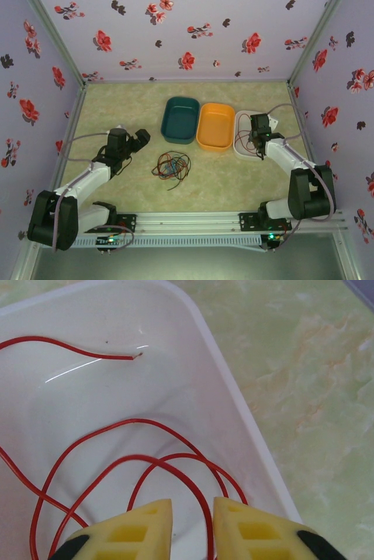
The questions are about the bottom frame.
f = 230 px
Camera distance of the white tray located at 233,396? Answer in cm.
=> It's about 12.0 centimeters away.
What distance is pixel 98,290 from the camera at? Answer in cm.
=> That's 14.3 centimeters.
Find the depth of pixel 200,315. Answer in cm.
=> Pixel 200,315 sits about 13.2 centimeters away.
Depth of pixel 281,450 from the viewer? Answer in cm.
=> 17.6 centimeters from the camera.
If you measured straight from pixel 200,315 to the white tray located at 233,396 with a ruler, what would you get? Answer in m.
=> Approximately 0.053 meters.
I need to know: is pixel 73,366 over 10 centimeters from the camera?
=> yes
